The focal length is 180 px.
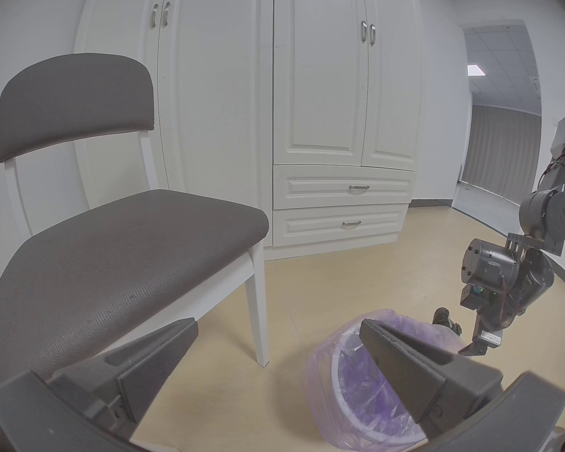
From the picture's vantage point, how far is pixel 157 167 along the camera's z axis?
1.858 feet

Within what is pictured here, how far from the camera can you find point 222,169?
0.633m

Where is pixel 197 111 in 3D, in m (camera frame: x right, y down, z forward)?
(-0.286, -0.392, 0.524)

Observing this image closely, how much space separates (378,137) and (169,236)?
2.889 ft

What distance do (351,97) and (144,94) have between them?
710 millimetres

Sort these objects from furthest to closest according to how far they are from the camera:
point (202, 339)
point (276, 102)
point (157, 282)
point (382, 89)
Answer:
1. point (382, 89)
2. point (276, 102)
3. point (202, 339)
4. point (157, 282)

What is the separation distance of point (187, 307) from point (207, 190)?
0.563 meters

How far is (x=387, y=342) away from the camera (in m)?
0.060

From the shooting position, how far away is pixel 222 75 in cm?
49.0

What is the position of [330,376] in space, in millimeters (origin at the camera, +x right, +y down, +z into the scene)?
(73, 220, 214)

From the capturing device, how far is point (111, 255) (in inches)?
5.47

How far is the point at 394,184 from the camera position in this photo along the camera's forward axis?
84.2 cm

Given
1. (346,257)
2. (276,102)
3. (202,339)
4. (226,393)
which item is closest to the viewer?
(226,393)

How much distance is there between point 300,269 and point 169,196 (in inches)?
25.03

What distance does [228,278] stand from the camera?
0.221 meters

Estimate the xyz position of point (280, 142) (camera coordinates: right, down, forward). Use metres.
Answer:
(-0.007, -0.309, 0.643)

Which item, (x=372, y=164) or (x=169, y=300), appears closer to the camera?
(x=169, y=300)

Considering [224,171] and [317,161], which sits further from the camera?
[317,161]

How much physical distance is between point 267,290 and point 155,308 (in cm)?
61.5

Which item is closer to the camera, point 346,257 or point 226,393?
point 226,393

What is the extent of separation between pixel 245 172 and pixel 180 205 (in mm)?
426

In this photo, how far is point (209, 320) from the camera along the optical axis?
542 mm

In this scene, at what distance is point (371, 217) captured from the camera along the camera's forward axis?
90.3 centimetres
